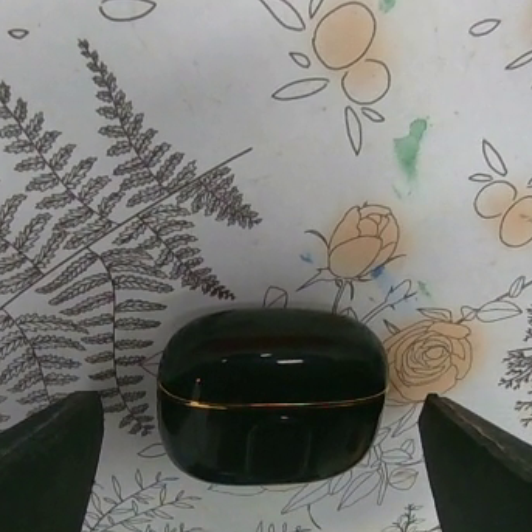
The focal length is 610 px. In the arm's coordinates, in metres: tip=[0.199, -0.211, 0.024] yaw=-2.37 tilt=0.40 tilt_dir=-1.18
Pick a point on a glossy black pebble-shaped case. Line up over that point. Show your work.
Glossy black pebble-shaped case: pixel (270, 391)
Spot straight below the gripper: (261, 407)
Offset right in the picture ≈ 0.001 m
Offset up in the picture ≈ 0.013 m
Picture right, in the arm's axes = (cos(yaw), sin(yaw)) = (cos(-2.37), sin(-2.37)) = (-0.717, -0.697)
Picture up, in the arm's axes = (-sin(yaw), cos(yaw)) = (0.697, -0.717)
Move = offset right × picture right + offset up × picture up = 0.001 × (-0.717, -0.697) + 0.013 × (0.697, -0.717) = (0.008, -0.010) m
Goal = tip + move = (0.199, -0.211) + (0.008, -0.010) = (0.207, -0.221) m
Distance to move = √(0.008² + (-0.010)²) = 0.013 m
Already lined up (within 0.02 m)? 0.013 < 0.02, so yes
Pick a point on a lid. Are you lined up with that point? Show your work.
Lid: pixel (245, 355)
Spot straight below the gripper: (261, 407)
Offset right in the picture ≈ -0.005 m
Offset up in the picture ≈ 0.021 m
Picture right, in the arm's axes = (cos(yaw), sin(yaw)) = (cos(-2.37), sin(-2.37)) = (-0.717, -0.697)
Picture up, in the arm's axes = (-sin(yaw), cos(yaw)) = (0.697, -0.717)
Move = offset right × picture right + offset up × picture up = -0.005 × (-0.717, -0.697) + 0.021 × (0.697, -0.717) = (0.018, -0.012) m
Goal = tip + move = (0.199, -0.211) + (0.018, -0.012) = (0.217, -0.223) m
Distance to move = √(0.018² + (-0.012)²) = 0.022 m
Lined up (within 0.02 m)? 0.022 ≥ 0.02, so no
